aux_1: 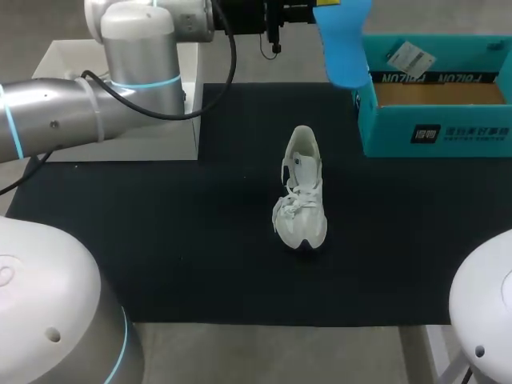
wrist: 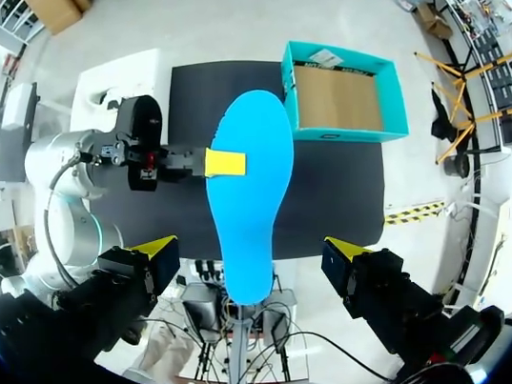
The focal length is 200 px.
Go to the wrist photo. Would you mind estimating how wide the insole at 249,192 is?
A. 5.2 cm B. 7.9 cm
B
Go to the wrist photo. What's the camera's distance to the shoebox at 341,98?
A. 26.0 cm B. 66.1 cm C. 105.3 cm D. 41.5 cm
B
